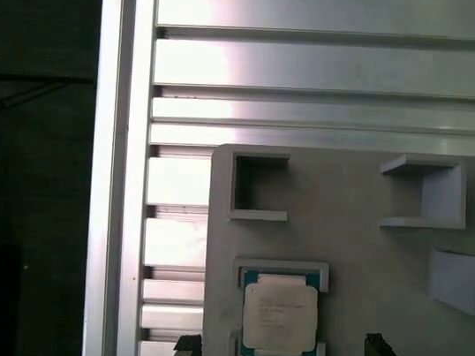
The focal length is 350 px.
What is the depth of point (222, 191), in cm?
22.3
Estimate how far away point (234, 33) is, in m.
0.23
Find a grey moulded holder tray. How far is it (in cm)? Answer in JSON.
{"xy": [428, 184], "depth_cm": 21.4}
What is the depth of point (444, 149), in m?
0.23
